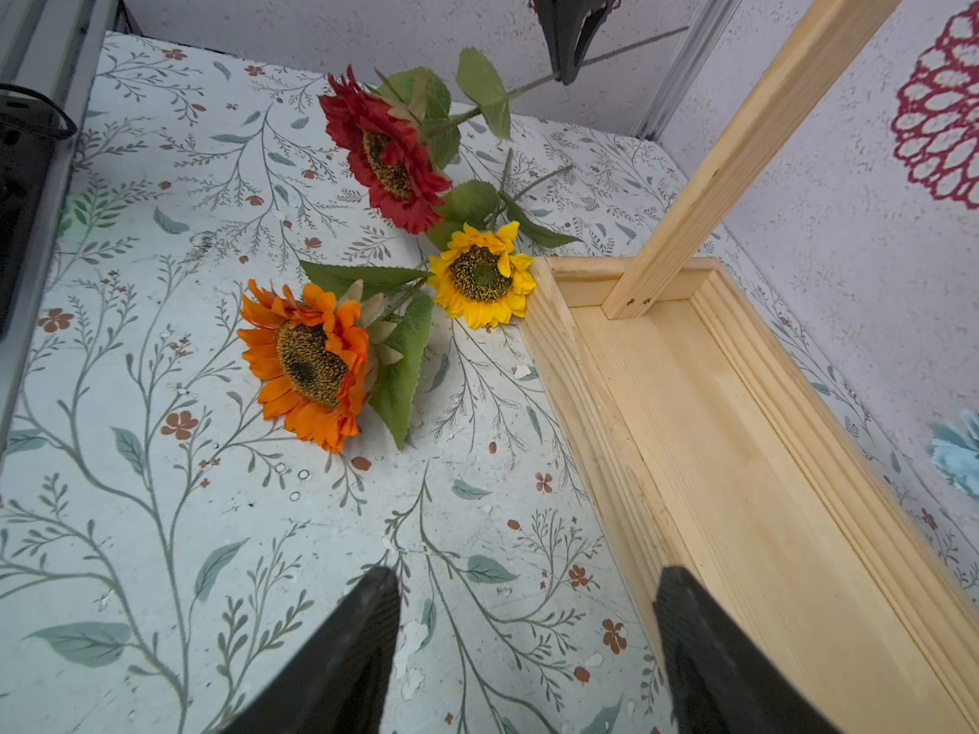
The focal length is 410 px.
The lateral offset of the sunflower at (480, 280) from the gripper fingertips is 4 centimetres left.
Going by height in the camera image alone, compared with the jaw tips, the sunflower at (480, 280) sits higher.
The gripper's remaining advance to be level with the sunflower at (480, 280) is 26 centimetres.
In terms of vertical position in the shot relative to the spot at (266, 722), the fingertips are further up.
